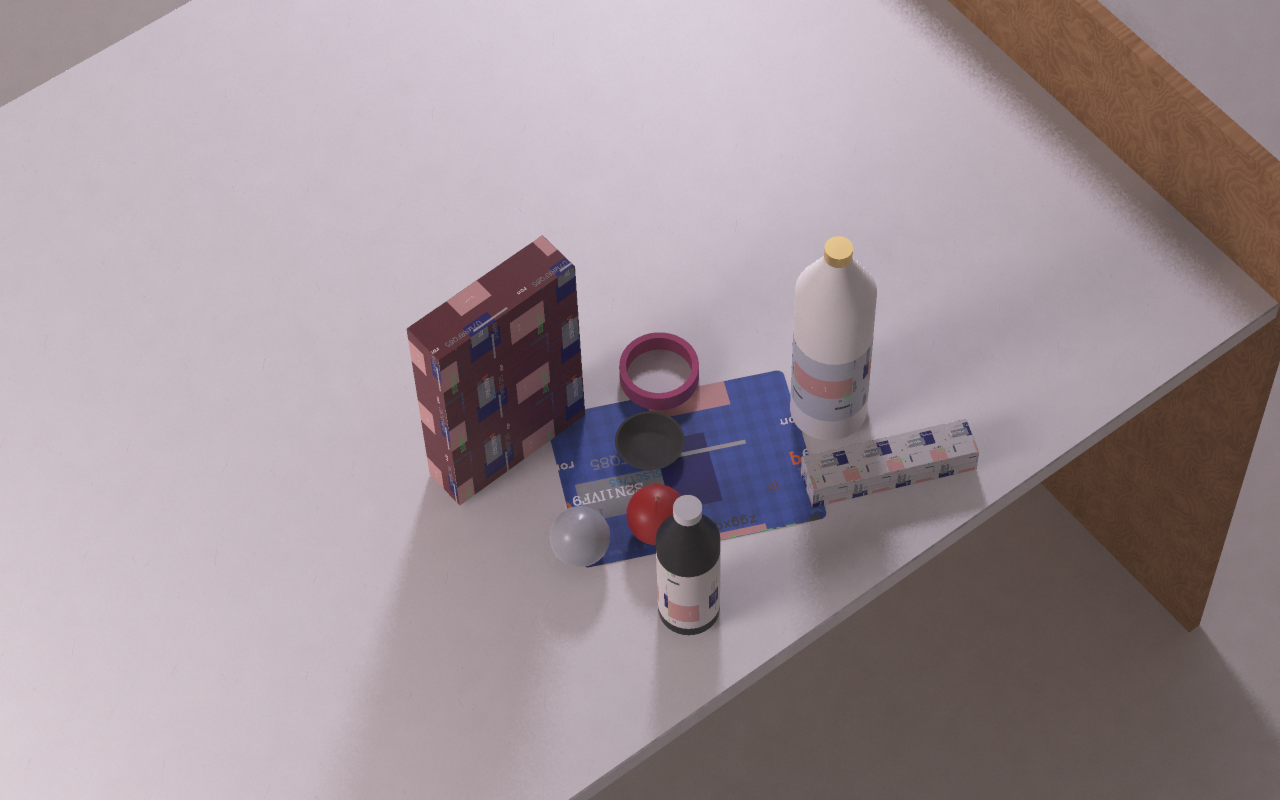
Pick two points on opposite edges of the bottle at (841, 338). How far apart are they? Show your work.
Actual span ≈ 8.6 cm
Edges: (793, 335), (872, 340)
Span in the image = √((872 - 793)² + (340 - 335)²) = 79 px
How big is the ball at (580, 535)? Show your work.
Actual span ≈ 6.5 cm
Edges: (580, 506), (580, 566)
Span in the image = 566 - 506 = 60 px
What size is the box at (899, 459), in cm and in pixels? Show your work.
Actual span ≈ 19.9 cm
Edges: (804, 482), (975, 442)
Span in the image = √((975 - 804)² + (482 - 442)²) = 176 px
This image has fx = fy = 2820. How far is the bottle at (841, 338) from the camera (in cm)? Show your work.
Distance = focal length · actual span / span in the image = 2820 · 8.6 / 79 = 307.0 cm
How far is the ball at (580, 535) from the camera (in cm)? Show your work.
Distance = focal length · actual span / span in the image = 2820 · 6.5 / 60 = 305.5 cm
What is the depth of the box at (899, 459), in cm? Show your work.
Distance = focal length · actual span / span in the image = 2820 · 19.9 / 176 = 318.9 cm
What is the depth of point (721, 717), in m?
3.90
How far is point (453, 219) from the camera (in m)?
3.39
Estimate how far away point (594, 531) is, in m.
3.08
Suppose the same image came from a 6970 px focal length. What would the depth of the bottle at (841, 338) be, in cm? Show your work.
Distance = focal length · actual span / span in the image = 6970 · 8.6 / 79 = 758.8 cm
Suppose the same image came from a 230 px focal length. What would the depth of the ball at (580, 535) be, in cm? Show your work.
Distance = focal length · actual span / span in the image = 230 · 6.5 / 60 = 24.9 cm
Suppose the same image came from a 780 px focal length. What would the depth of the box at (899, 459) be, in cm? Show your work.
Distance = focal length · actual span / span in the image = 780 · 19.9 / 176 = 88.2 cm
